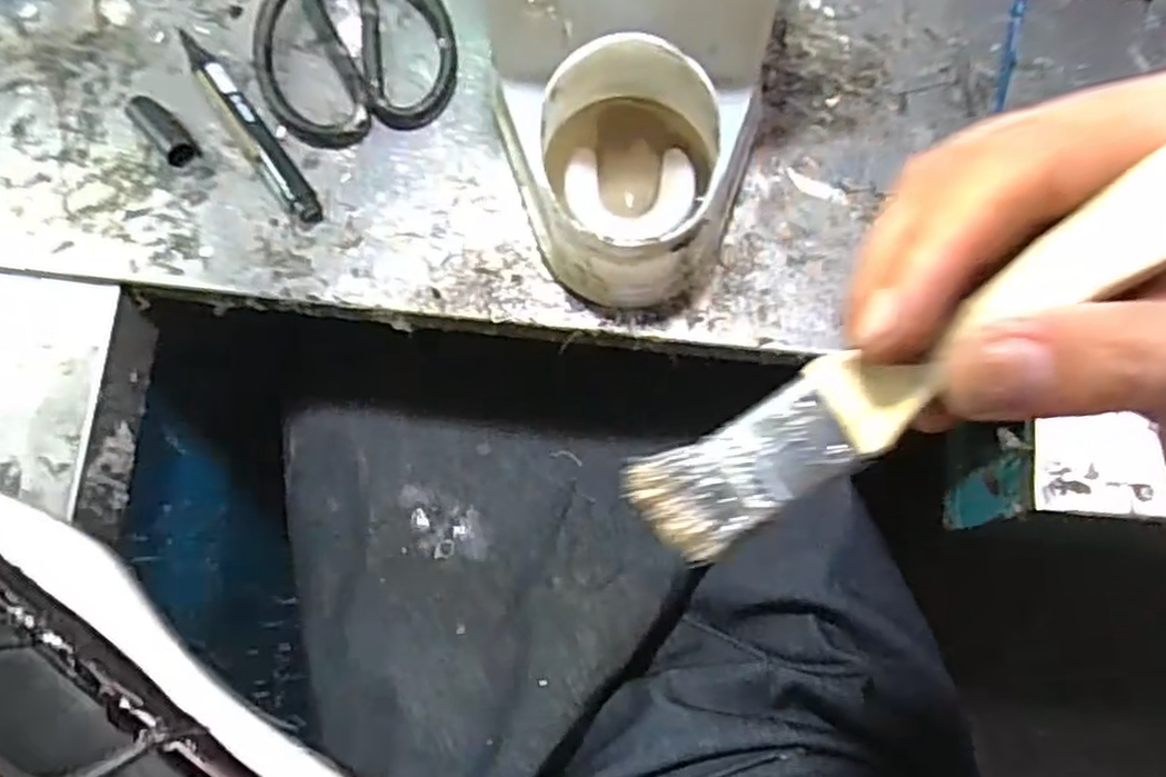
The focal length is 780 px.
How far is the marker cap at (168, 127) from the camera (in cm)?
41.6
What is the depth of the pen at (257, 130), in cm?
41.6
